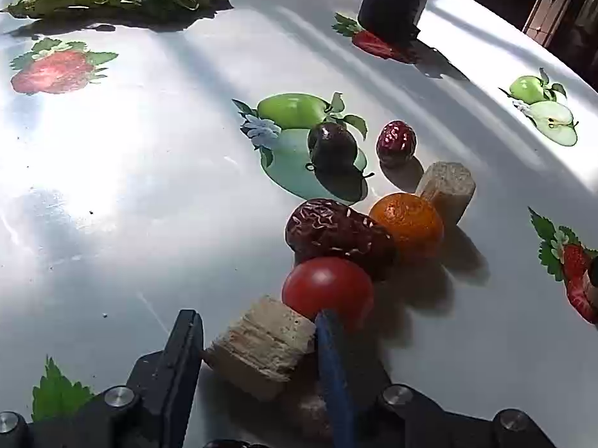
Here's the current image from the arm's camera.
Which of the black motor and the wrinkled date at (338, 237) is at the greater distance from the camera?
The black motor

Along the viewing direction, how far away is the tan cylinder?
Around 0.164 metres

Quick check: width of the pale layered block?
Around 0.023 metres

How far does the red tomato at (328, 292) sit from the wrinkled date at (338, 237)?
Around 0.023 metres

